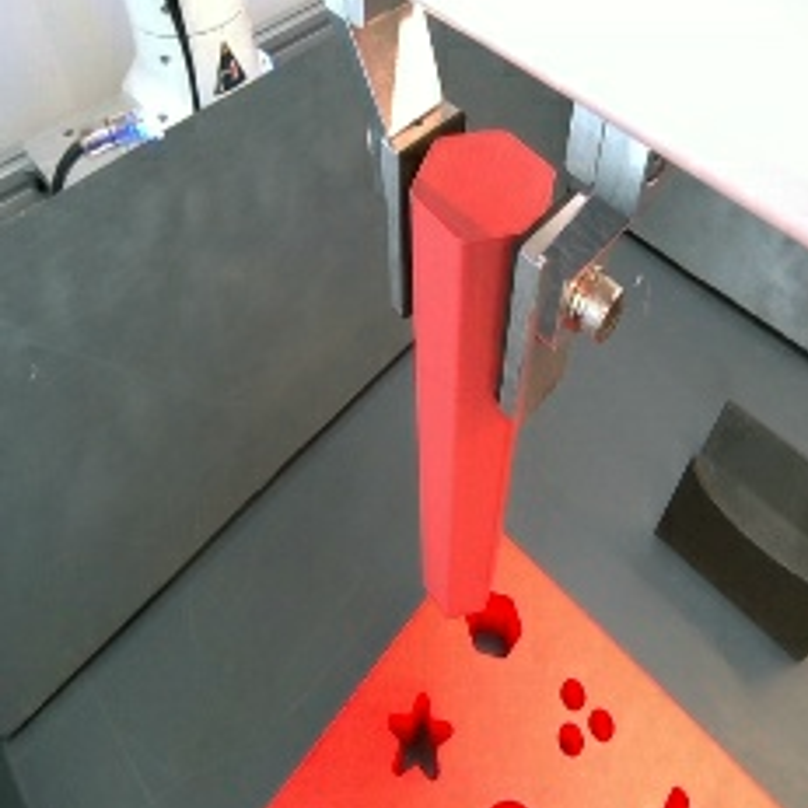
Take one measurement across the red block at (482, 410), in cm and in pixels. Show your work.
Physical size ≈ 15.1 cm
Edge pixels: (482, 134), (482, 603)
Apparent size = 603 - 134 = 469 px
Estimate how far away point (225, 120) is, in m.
0.424
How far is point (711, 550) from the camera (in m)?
0.402
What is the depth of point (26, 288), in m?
0.352
